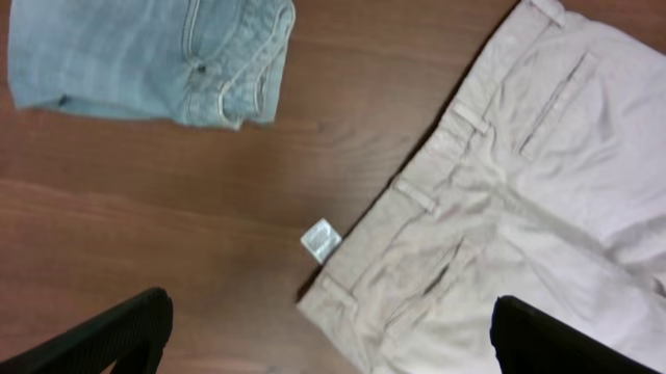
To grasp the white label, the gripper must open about 3.8 centimetres.
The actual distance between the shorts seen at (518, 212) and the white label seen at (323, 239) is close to 22.6 centimetres.
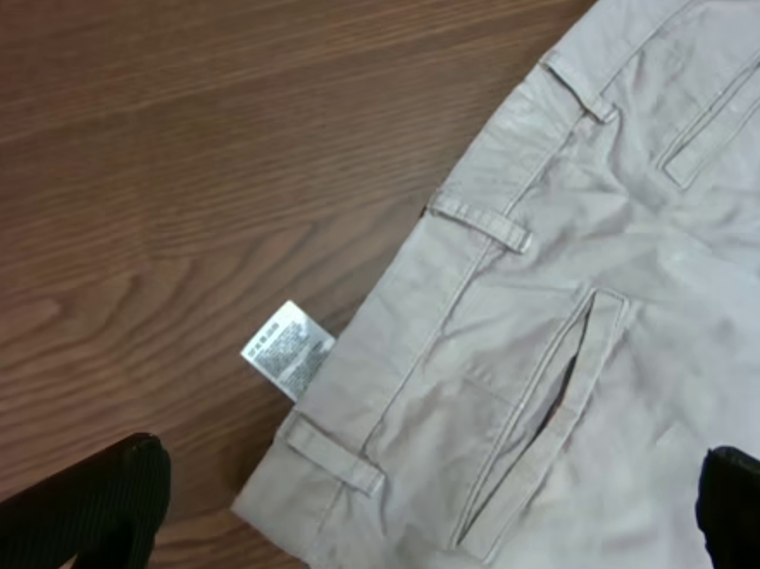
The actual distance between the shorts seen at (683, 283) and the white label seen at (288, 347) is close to 21.1 centimetres.
